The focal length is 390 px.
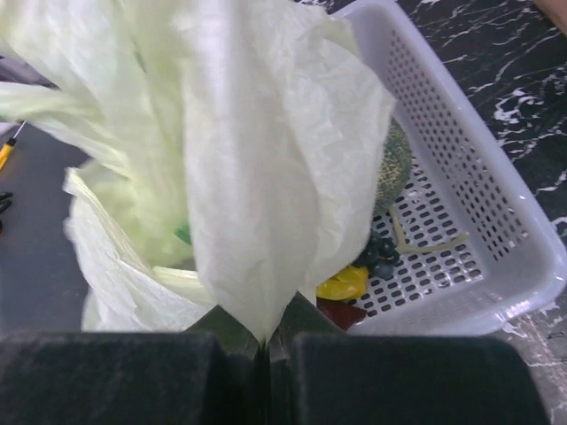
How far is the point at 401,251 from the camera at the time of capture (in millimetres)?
417

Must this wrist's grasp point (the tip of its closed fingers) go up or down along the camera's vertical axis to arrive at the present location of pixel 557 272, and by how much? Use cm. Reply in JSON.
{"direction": "down", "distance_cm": 2.2}

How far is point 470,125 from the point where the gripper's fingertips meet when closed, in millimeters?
262

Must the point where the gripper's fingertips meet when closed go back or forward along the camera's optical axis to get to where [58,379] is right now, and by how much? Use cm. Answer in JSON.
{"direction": "back", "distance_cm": 11.8}

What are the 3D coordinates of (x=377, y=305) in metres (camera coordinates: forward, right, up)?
(0.414, 0.101, -0.100)

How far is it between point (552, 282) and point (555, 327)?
11.2 centimetres

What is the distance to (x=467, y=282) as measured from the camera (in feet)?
1.28

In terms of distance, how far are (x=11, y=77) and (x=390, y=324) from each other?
0.82m

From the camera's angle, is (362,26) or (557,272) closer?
(557,272)

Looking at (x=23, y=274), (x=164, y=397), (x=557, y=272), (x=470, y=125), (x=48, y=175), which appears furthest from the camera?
(x=48, y=175)

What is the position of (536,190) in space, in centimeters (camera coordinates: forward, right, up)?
(39.3, 25.6, 2.2)

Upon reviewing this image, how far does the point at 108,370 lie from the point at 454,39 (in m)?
0.55

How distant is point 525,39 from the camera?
0.44m

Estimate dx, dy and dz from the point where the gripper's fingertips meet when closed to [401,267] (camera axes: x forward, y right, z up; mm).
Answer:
(267, 133, -39)

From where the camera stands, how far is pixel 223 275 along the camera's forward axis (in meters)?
0.08

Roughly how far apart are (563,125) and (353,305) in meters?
0.29

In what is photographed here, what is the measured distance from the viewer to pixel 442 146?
0.40m

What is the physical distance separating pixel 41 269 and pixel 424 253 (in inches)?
24.83

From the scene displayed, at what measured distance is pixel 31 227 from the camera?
2.301 feet

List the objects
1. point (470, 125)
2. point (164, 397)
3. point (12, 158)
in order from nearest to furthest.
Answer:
point (164, 397) → point (470, 125) → point (12, 158)

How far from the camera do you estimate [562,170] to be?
0.39 m

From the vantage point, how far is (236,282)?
85mm

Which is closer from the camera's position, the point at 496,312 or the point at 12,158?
the point at 496,312

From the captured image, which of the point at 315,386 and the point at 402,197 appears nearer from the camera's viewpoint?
the point at 315,386

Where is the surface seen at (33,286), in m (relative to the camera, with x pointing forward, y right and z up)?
(0.655, -0.440, -0.130)

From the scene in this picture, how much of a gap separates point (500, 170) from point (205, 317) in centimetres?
29.9

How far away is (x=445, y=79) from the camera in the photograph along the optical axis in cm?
35.1
